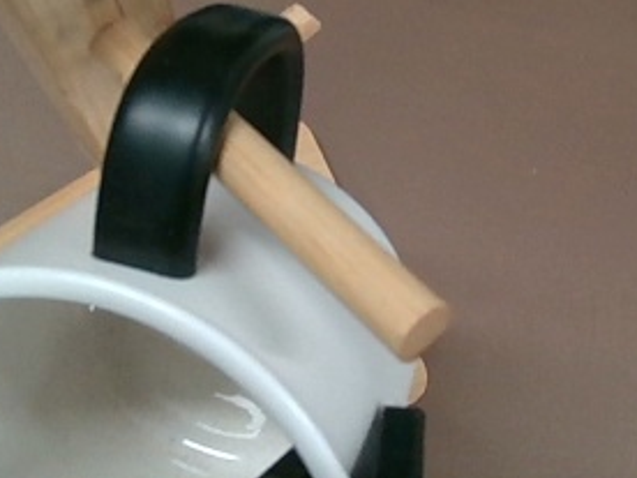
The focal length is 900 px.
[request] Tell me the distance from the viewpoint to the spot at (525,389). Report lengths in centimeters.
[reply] about 45.1 cm
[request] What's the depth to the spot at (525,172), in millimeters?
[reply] about 478 mm
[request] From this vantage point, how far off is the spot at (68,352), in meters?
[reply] about 0.203 m
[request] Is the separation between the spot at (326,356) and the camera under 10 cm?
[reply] no
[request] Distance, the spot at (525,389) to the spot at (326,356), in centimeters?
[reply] about 32.6 cm
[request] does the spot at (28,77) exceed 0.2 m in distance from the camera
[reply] yes
